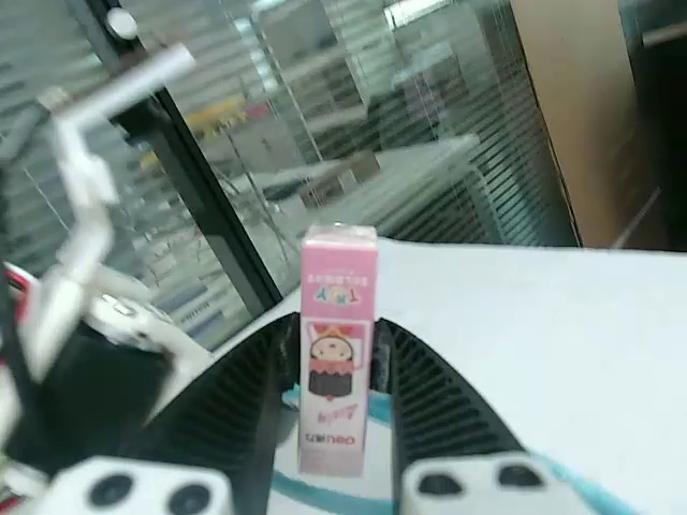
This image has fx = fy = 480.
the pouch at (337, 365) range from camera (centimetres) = 12.6
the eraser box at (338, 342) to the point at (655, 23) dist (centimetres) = 180.5
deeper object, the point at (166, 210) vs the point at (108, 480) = point at (166, 210)
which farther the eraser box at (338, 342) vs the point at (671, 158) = point at (671, 158)
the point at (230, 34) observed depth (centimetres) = 70.9
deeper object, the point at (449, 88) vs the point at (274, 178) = point at (449, 88)
